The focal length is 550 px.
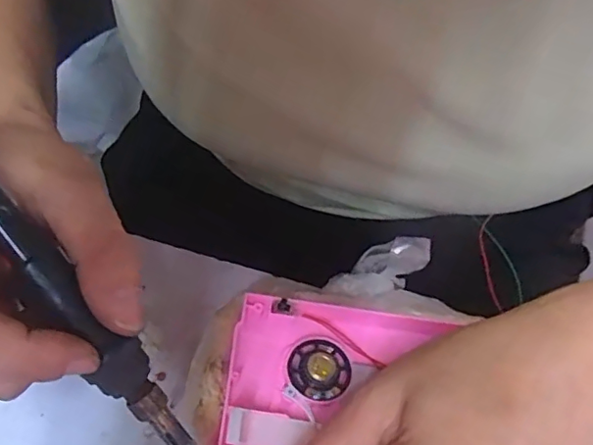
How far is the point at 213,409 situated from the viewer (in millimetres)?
224

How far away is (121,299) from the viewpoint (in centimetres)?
16.6

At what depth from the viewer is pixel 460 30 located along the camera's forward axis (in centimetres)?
22.1

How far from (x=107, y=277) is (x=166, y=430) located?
0.058m

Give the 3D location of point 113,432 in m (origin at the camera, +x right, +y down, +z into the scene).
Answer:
(-0.091, 0.105, 0.250)

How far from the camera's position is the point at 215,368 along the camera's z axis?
23.5 centimetres

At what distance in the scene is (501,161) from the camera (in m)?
0.257

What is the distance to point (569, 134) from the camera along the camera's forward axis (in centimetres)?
25.2

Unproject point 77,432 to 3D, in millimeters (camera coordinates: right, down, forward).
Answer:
(-109, 105, 248)

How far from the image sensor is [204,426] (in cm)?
21.8

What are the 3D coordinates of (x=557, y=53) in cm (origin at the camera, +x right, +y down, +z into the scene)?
(9.1, -5.8, 22.5)

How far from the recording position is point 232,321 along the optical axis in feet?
0.828

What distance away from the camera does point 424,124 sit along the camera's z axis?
0.796 ft
